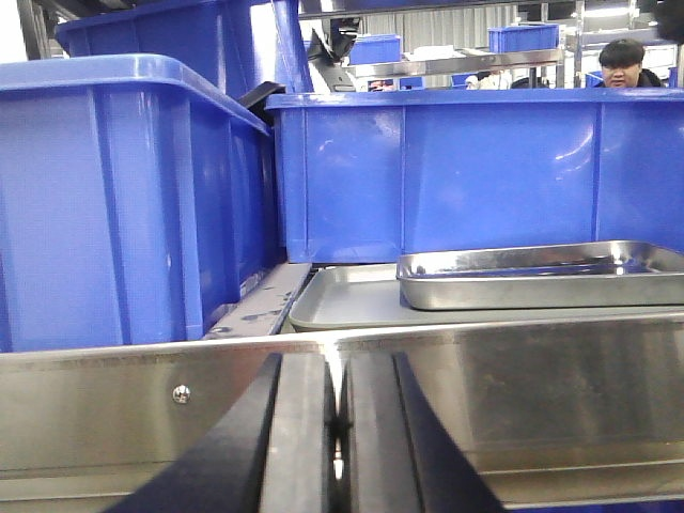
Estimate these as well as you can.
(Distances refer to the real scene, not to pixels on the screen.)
The distance separating the spot at <532, 355> and the spot at <319, 120> is roughly 35 cm.
The z-distance from the camera to the spot at <532, 355> is 26 cm.
The scene depth at the spot at <68, 205> is 29 cm.
The photo places the spot at <386, 124> at a depth of 54 cm.
